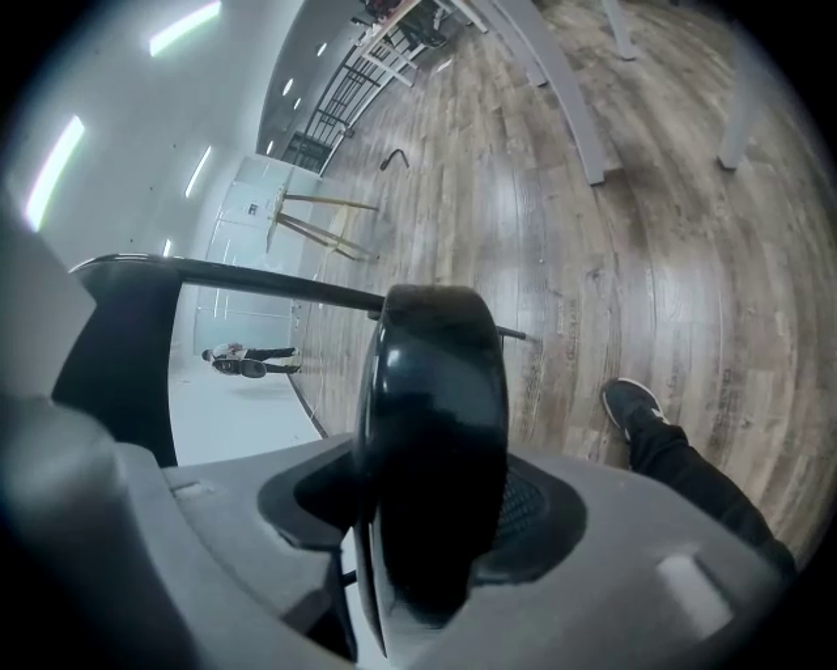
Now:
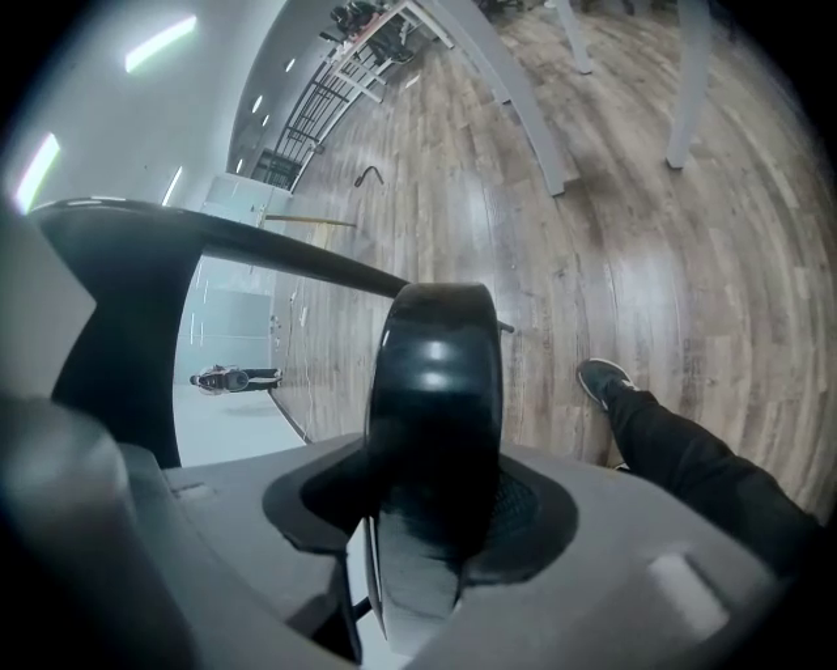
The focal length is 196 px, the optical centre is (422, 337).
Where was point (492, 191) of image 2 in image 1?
[522, 176]
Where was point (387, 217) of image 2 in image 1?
[410, 202]
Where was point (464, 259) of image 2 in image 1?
[487, 249]
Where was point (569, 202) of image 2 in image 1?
[609, 193]
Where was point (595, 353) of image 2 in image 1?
[626, 372]
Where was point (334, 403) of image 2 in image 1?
[342, 388]
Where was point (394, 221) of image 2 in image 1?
[416, 206]
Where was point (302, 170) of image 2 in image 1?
[332, 153]
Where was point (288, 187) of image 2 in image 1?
[317, 170]
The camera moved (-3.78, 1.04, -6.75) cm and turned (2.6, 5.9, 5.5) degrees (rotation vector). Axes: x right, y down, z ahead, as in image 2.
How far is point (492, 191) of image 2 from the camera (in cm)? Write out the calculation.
In image 1: (522, 176)
Lens distortion: too large to triangulate
Depth: about 70.8 cm
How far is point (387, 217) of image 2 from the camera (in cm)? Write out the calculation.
In image 1: (410, 202)
Lens distortion: too large to triangulate
Depth: about 117.8 cm
